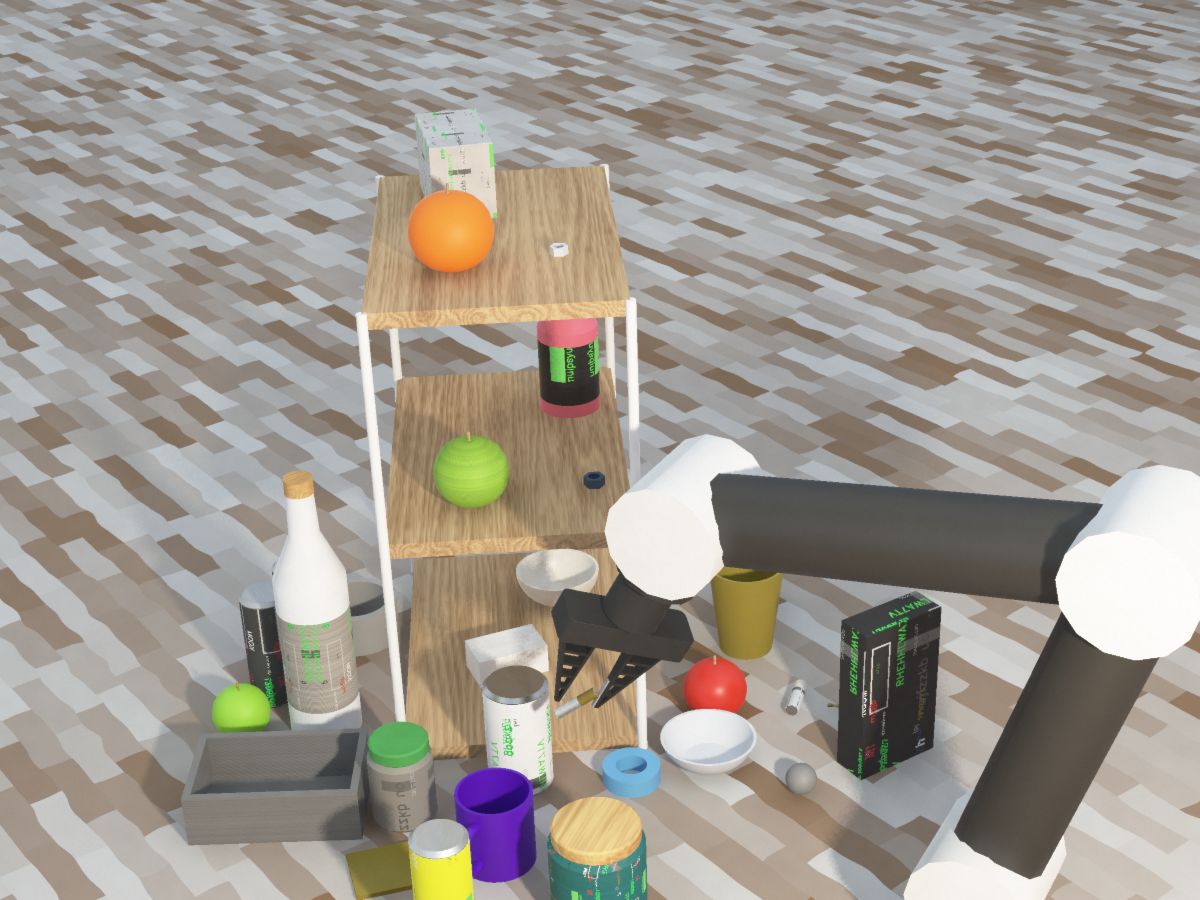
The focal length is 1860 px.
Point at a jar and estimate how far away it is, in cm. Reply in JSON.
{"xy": [401, 776], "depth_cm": 180.2}
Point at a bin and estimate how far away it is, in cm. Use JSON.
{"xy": [277, 787], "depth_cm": 190.7}
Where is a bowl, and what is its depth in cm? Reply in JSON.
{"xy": [708, 740], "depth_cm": 195.1}
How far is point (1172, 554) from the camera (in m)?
1.329
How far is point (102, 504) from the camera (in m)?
2.470
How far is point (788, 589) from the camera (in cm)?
222.4
